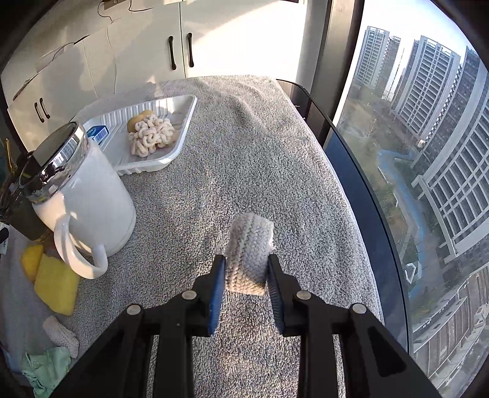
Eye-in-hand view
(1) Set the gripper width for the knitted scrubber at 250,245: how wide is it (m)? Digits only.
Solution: 0.026
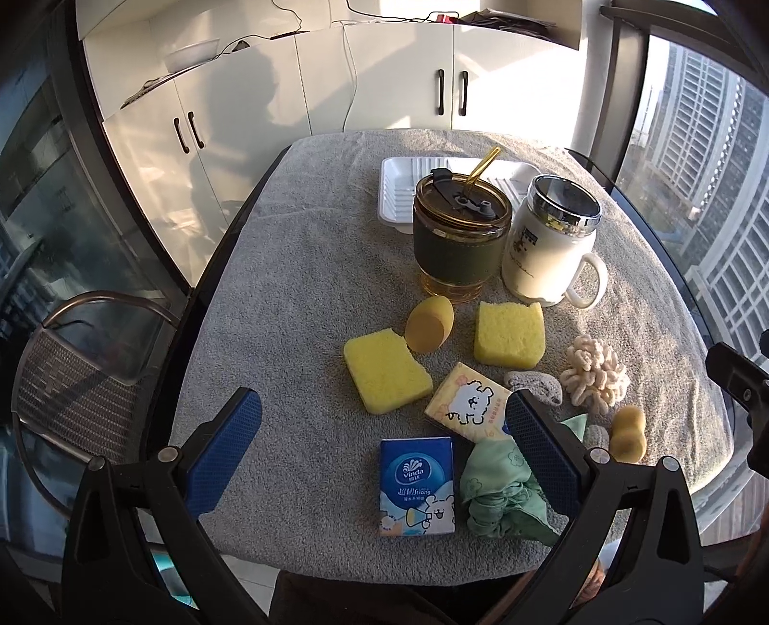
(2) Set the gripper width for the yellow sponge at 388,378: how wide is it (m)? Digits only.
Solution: 0.051
